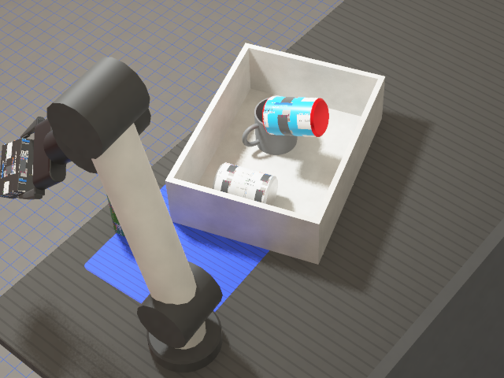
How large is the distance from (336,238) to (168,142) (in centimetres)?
145.5

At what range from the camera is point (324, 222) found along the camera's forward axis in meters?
1.91

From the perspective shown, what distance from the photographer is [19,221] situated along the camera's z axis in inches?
125.54

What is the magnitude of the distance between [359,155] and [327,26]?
17.55 inches

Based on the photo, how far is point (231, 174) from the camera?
2.02 m

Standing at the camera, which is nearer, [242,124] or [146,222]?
[146,222]

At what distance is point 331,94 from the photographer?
2.19 metres

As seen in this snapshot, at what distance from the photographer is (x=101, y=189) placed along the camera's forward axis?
3.26 metres

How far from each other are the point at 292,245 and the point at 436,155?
0.39 meters

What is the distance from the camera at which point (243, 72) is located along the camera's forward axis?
2195mm

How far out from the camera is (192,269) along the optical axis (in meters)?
1.77

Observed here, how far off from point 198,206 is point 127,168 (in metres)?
0.45

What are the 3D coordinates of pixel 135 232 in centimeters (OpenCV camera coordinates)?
(-17.8, 6.7, 161.7)

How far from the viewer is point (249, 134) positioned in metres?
2.19

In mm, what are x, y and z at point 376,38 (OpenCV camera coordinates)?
(278, -334, 2365)

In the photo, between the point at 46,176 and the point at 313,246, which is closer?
the point at 46,176

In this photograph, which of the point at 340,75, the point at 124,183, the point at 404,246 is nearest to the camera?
the point at 124,183
